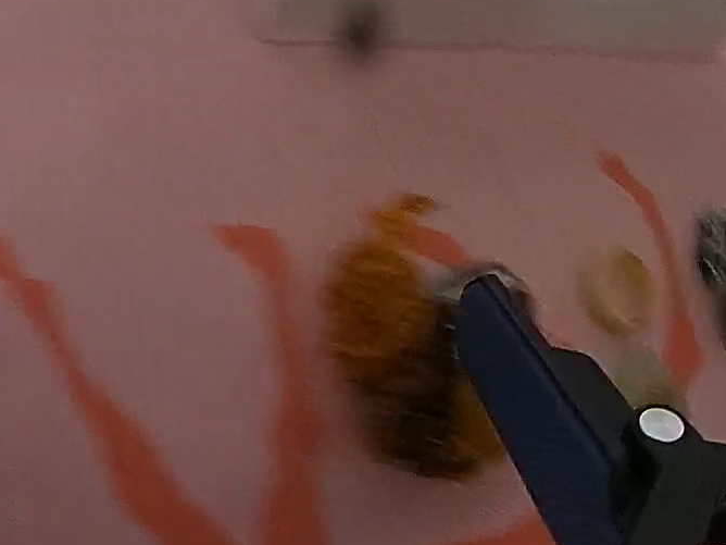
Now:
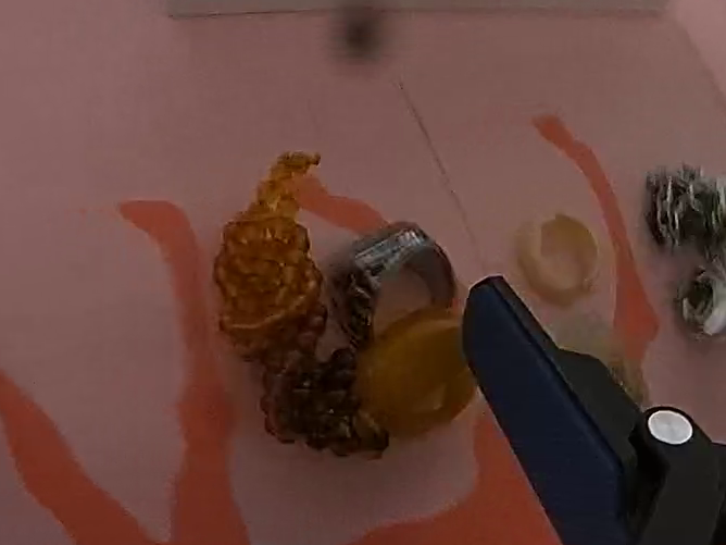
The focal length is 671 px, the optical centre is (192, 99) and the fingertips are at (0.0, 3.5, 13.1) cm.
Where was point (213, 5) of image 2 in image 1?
[306, 34]
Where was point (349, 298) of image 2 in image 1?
[437, 326]
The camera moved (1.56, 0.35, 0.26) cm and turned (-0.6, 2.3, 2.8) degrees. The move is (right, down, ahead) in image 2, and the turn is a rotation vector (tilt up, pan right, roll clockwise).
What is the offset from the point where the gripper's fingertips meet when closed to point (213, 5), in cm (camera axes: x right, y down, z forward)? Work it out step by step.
In image 1: (306, 34)
Lens distortion: small
Corrected for the turn = (306, 34) rotated by (0.6, -2.3, -2.8) degrees = (275, 22)
Shift in x = 275 - 213 = 62 px
Pixels from centre = 275 - 192 = 83 px
Depth = (focal length * move right - pixels from centre * move ahead) / shift = (671 * 1.56 - 83 * 0.26) / 62 = (1046.76 - 21.58) / 62 = 1025.18 / 62 = 16.5 cm
Right of the camera = (x - centre x) * depth / focal length = (213 - 192) * 16.5 / 671 = 0.5 cm
Down from the camera = (y - centre y) * depth / focal length = (5 - 99) * 16.5 / 671 = -2.3 cm
From the fingertips = (right, down, depth) - fingertips = (0.5, -2.3, 16.5) - (0.0, 3.5, 13.1) = (0.5, -5.8, 3.4) cm
Would closing now pinch that exact spot? no
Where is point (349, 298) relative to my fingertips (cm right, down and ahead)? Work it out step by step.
In image 1: (437, 326)
Lens distortion: too large to triangulate
Depth: about 12.4 cm
Right of the camera: about 3.1 cm
Down from the camera: about 3.9 cm
From the fingertips = (right, down, depth) - fingertips = (3.1, 3.9, 12.4) - (0.0, 3.5, 13.1) = (3.1, 0.4, -0.7) cm
Would closing now pinch that exact spot? maybe
